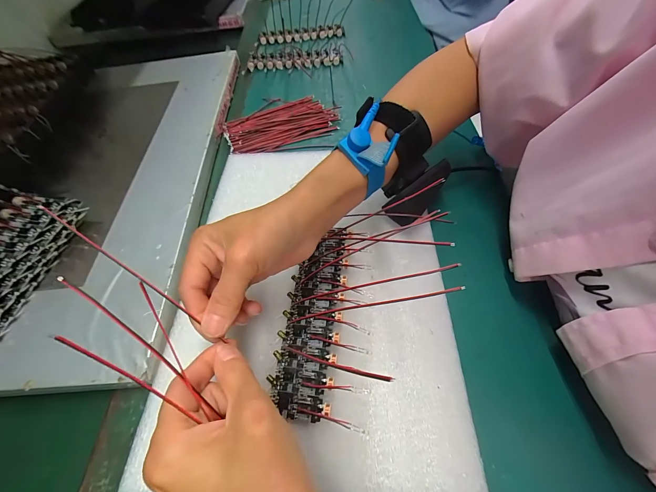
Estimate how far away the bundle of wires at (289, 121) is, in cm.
39.9
